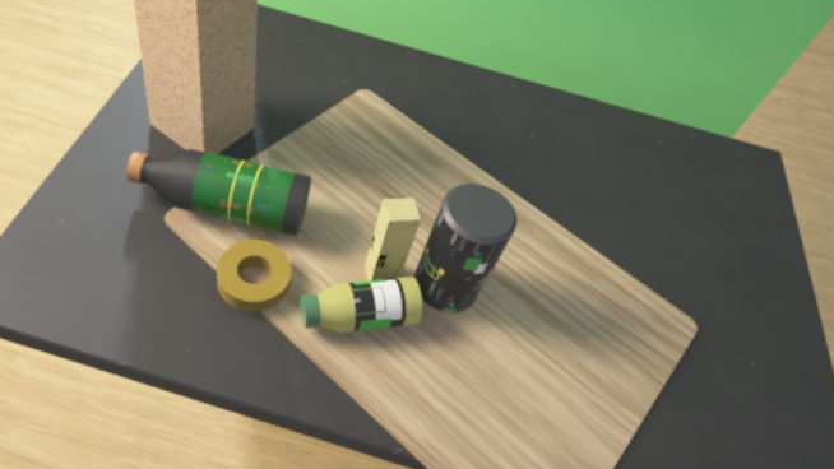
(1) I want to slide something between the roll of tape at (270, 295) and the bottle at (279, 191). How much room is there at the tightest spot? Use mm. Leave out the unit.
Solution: 14
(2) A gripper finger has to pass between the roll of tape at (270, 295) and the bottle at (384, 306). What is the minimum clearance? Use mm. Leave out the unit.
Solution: 19
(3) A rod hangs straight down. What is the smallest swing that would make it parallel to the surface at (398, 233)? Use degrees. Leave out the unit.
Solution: 0
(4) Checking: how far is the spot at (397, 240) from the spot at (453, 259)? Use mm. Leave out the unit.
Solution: 52
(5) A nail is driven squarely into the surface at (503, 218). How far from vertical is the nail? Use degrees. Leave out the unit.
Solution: 0
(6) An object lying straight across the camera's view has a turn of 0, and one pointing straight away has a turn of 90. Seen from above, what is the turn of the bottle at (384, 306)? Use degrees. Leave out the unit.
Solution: 15
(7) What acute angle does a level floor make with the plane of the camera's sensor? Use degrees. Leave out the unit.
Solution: 39
